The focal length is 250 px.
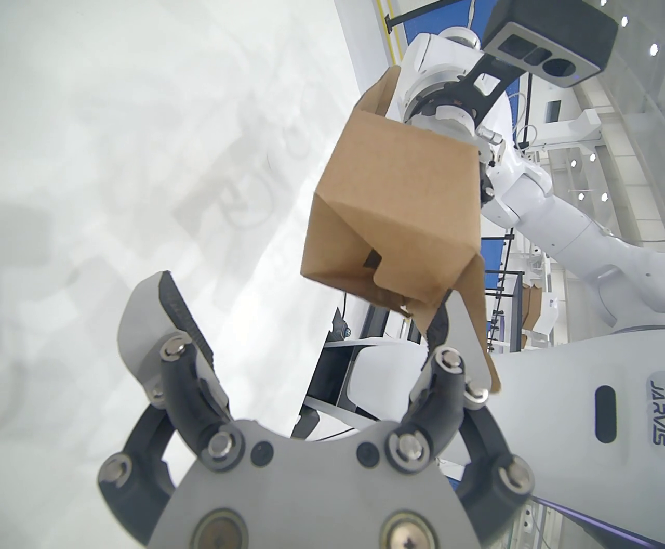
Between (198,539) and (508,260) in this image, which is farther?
(508,260)

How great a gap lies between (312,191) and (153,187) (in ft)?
0.80

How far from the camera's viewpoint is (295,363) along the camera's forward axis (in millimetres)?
400

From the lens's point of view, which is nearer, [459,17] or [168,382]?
[168,382]

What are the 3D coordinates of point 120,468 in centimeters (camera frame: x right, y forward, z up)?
(-5.2, 6.0, -5.0)

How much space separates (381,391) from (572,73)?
1.825 ft

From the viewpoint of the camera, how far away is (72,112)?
0.15m

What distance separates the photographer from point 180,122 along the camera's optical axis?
0.21m

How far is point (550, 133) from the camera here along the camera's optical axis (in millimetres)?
4047

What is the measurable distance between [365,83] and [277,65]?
2071mm

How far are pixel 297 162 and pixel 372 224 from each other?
0.29 meters

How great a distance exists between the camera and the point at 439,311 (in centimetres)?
11.2

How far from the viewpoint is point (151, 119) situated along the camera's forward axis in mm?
194

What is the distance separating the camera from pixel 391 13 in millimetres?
2129

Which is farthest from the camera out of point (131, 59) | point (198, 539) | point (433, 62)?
point (433, 62)

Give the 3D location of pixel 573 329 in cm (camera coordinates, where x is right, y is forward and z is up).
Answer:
(362.0, 328.2, -71.5)

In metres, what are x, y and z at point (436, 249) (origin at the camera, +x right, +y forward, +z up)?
(0.055, 0.113, 0.014)

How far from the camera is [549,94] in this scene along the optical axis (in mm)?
3868

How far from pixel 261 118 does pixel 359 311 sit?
6.174ft

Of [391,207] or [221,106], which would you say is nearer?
[391,207]

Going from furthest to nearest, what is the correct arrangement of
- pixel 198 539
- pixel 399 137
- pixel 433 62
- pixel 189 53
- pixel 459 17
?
pixel 459 17, pixel 433 62, pixel 189 53, pixel 399 137, pixel 198 539

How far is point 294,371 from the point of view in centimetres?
39.6

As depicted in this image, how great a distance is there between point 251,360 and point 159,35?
1.097 feet
